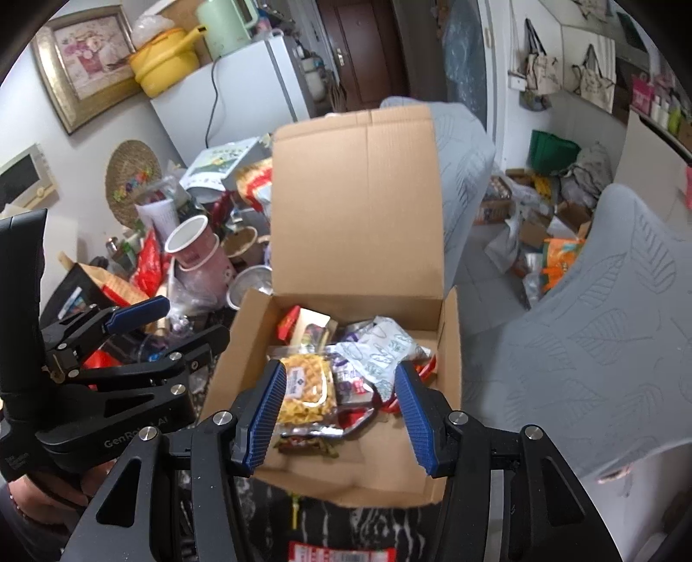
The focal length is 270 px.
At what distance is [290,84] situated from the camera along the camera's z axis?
627 millimetres

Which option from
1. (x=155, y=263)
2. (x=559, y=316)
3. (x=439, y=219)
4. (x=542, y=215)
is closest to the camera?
(x=439, y=219)

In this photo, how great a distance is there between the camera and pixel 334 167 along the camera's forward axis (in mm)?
316

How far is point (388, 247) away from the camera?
0.312 m

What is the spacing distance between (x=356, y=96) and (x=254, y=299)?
11.837 ft

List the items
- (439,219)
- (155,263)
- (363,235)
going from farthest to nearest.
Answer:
(155,263) > (363,235) > (439,219)

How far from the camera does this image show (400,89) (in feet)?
8.838

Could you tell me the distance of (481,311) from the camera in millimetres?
1144

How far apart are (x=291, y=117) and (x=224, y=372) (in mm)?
804

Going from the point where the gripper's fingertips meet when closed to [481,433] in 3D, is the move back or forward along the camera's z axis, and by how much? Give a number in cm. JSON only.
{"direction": "back", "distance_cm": 7.0}

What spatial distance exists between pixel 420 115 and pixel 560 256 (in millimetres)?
1109

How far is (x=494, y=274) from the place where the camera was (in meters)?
1.240

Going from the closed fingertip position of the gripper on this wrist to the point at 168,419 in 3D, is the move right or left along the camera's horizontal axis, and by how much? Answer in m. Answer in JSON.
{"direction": "left", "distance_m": 0.075}

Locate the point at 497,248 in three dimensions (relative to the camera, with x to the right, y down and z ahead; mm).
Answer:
(883, -265, 1301)

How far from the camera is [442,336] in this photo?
30.4 centimetres

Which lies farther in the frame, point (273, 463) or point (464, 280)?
point (464, 280)

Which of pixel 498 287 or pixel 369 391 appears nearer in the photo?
pixel 369 391

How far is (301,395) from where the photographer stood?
11.07 inches

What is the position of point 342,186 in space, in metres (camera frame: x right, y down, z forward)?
(0.002, -0.136, 0.316)

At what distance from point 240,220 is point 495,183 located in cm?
147.5

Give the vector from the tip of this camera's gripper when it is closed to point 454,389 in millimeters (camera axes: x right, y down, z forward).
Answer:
(102, 49, 87)

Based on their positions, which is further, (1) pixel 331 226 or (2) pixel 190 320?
(2) pixel 190 320

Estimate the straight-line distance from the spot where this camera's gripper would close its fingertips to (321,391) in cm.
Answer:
17.2

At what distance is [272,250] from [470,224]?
14.23 inches

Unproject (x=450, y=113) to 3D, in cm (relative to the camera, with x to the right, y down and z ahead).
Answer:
(22.4, -37.1, 41.8)

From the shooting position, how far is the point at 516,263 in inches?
46.69

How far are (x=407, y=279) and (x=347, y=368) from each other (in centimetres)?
13.0
